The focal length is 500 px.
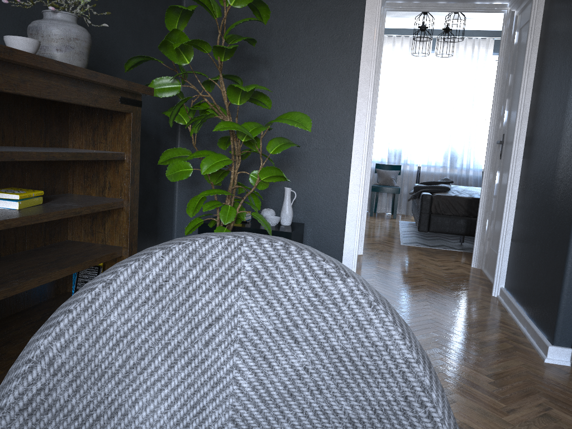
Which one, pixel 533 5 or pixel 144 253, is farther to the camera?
pixel 533 5

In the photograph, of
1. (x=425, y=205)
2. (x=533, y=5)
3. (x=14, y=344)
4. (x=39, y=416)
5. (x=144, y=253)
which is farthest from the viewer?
(x=425, y=205)

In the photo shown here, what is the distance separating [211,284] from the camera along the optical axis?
1.94 ft

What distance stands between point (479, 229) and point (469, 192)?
3.82 ft

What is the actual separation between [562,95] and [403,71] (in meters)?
5.40

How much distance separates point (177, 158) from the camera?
2972 mm

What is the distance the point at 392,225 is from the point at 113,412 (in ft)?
21.0

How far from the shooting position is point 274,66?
363 cm

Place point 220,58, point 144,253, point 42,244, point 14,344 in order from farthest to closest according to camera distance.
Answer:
point 220,58 > point 42,244 > point 14,344 > point 144,253

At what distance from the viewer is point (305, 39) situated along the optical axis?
356 cm

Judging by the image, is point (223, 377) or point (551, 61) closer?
point (223, 377)

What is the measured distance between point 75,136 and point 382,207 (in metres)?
6.19

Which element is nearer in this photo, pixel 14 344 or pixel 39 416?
pixel 39 416

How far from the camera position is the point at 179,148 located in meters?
2.90

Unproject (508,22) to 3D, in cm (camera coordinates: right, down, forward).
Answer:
(184, -165, 408)

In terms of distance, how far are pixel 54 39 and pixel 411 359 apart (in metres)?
1.97

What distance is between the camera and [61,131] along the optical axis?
8.04 ft

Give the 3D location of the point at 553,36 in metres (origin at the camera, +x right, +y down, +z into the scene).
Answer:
(1.57, -1.09, 2.90)

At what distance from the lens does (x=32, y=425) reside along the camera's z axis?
1.62 ft

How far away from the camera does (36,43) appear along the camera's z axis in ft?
5.76

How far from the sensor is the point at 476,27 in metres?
7.63

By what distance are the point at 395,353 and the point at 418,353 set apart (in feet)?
0.08

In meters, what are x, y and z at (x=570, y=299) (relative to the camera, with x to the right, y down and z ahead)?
(1.34, 0.36, 2.34)
